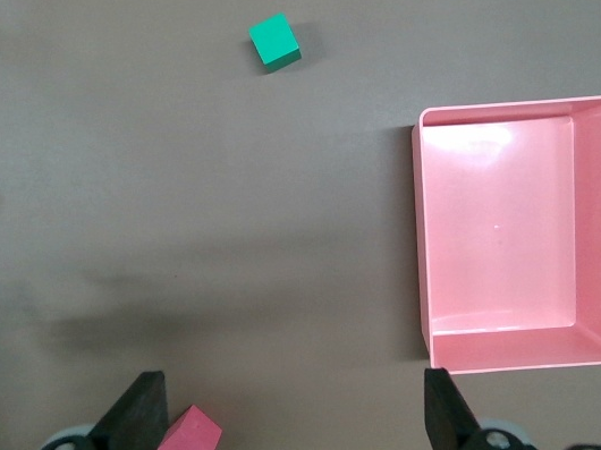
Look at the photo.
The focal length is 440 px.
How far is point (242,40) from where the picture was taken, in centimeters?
approximately 59.5 cm
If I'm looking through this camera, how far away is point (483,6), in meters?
approximately 0.566 m
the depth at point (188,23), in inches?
approximately 23.5 in
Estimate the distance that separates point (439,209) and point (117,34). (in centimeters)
approximately 50.4 cm
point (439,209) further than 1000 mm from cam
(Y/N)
N
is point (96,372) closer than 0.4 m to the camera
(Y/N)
N
